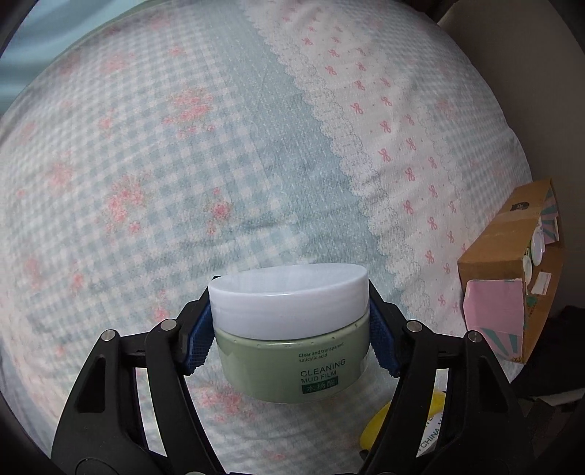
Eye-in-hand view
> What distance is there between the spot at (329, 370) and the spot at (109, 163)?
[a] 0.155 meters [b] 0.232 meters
b
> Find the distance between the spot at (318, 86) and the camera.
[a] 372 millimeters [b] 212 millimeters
b
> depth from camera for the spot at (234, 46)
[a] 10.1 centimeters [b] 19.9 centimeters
b
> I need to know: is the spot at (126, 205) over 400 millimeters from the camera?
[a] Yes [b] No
b
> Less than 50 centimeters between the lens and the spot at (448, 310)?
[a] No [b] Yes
b
